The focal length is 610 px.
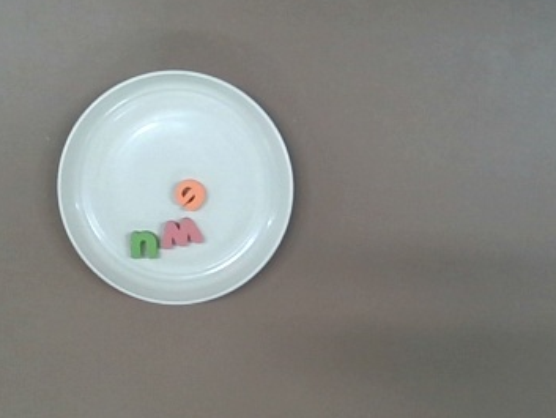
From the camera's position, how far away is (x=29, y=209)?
0.523 metres

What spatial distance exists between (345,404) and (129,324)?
0.216 metres

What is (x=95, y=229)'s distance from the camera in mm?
521

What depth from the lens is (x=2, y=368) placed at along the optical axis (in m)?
0.543

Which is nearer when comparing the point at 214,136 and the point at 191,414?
the point at 214,136

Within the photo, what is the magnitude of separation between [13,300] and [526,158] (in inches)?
18.79

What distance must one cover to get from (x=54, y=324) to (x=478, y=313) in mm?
390

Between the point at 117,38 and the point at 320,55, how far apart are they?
0.568 feet

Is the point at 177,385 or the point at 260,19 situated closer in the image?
the point at 260,19

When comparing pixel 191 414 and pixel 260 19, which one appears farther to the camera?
pixel 191 414

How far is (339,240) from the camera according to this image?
554 mm

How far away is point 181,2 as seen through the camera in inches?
20.06

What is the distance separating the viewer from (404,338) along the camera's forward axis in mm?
573

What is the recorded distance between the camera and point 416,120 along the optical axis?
1.785ft

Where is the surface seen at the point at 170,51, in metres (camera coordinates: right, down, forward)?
(-0.091, -0.134, 0.515)

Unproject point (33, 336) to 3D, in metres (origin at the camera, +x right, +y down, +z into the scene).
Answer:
(-0.225, 0.118, 0.541)

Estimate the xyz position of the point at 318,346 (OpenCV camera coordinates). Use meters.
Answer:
(0.037, 0.127, 0.567)

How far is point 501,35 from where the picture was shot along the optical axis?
54.0 centimetres

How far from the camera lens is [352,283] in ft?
1.840

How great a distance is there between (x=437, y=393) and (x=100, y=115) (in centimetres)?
39.9

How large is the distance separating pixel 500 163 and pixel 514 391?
217 millimetres
